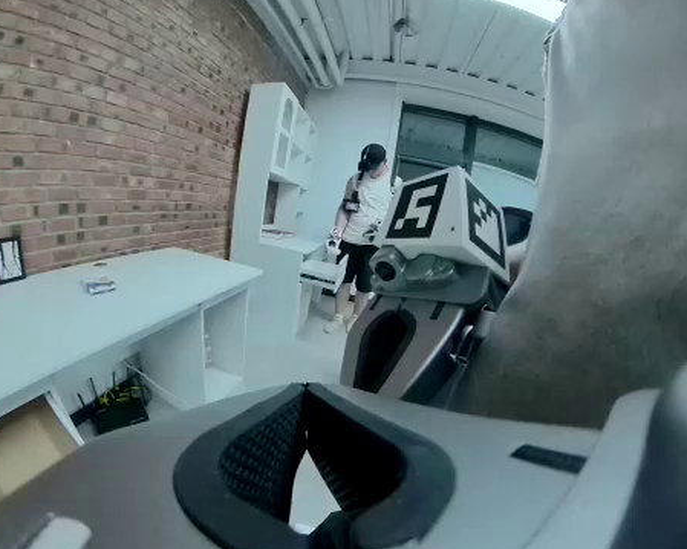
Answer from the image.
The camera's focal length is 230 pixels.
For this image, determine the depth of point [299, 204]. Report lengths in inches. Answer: Approx. 87.9 in
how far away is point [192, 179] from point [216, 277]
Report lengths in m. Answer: Approx. 0.768 m
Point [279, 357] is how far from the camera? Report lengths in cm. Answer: Approx. 154.5 cm
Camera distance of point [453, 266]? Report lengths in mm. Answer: Approx. 151 mm
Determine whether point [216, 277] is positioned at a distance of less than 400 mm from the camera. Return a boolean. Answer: False
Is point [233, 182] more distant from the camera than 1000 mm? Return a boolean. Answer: True
